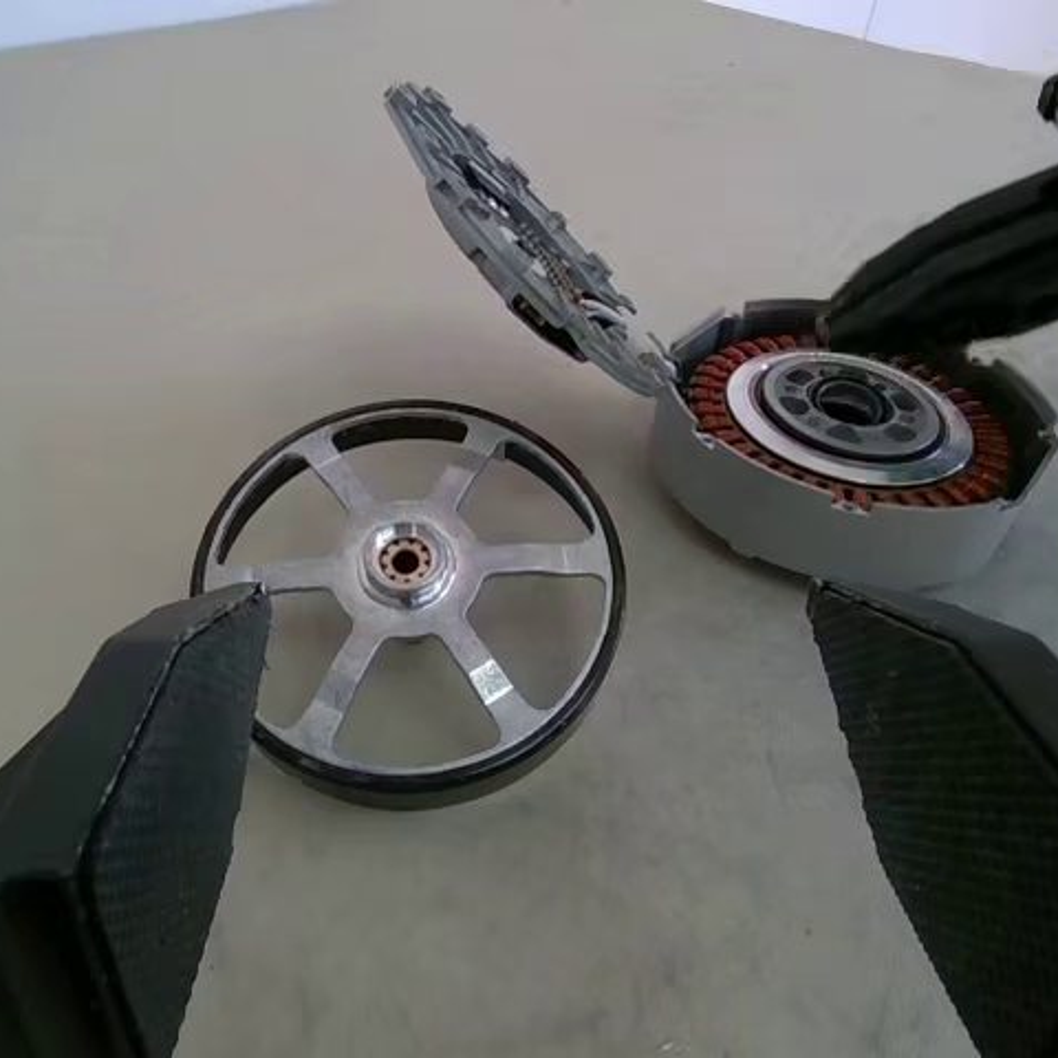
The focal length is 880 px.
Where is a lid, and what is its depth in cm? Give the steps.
Location: (558, 287)
Edge pixels: (387, 95), (654, 391)
Size in the image = sqrt((654 - 387)^2 + (391 - 95)^2) = 399 px
Actual size ≈ 8.5 cm
Depth = focal length * actual size / size in the image = 880 * 8.5 / 399 = 18.7 cm
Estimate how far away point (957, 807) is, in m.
0.073
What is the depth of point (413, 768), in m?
0.153
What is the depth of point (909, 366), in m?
0.217
